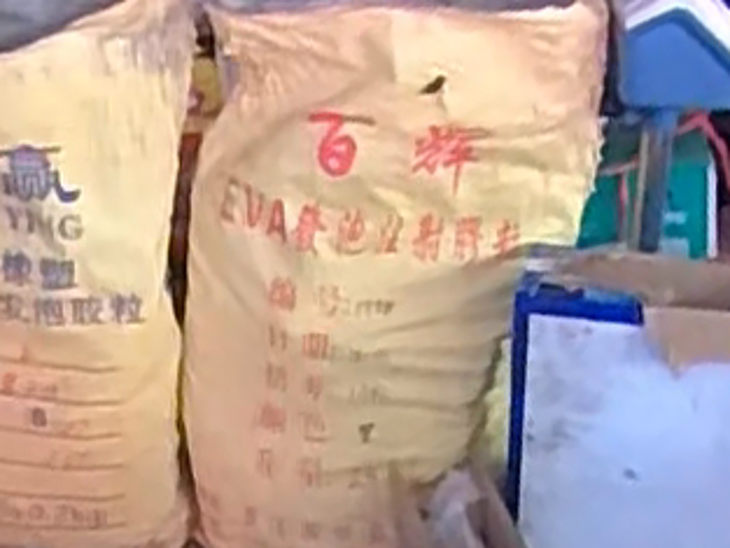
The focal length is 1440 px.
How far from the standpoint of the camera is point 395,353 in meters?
1.559

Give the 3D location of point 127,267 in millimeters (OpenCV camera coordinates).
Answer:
(-252, -8, 1531)

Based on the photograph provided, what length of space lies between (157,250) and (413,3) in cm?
36.9

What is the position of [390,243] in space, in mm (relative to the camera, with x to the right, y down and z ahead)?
(27, -32, 1513)

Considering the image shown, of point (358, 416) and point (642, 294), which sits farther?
point (358, 416)

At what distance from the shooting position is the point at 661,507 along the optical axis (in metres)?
1.509

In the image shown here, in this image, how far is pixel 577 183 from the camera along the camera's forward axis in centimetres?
153.1

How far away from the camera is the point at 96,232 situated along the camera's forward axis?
151.6 centimetres

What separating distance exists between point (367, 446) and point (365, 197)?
28.9cm

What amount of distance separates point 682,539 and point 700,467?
0.088 m

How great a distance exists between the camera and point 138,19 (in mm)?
1464

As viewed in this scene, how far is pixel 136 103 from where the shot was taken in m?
1.502

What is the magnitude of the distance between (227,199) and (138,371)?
0.697 feet

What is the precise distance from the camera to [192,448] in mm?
1705

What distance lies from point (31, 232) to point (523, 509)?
59.8 cm

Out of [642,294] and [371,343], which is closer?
[642,294]

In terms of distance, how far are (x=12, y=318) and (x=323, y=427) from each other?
36.0 centimetres

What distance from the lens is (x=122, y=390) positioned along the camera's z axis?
5.239ft

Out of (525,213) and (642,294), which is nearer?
(642,294)

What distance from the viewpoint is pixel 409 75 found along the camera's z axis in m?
1.436

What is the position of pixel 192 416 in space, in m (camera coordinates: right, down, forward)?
(-0.203, 0.167, 1.702)
